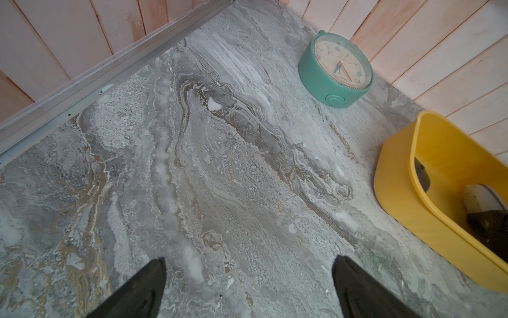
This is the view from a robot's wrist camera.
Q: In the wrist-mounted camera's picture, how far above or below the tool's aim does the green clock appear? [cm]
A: 8.9 up
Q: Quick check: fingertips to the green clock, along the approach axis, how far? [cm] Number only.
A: 26.9
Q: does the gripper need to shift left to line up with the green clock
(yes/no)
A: no
